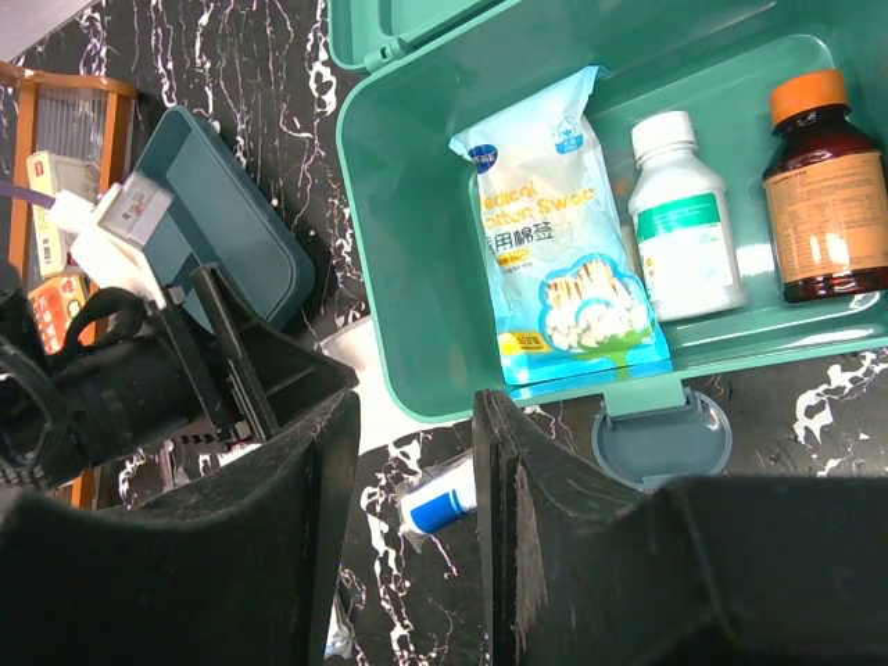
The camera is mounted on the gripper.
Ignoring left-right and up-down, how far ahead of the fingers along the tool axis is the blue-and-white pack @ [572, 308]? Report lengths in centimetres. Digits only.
11.0

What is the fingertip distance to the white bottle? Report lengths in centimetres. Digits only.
17.6

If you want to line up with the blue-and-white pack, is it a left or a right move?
right

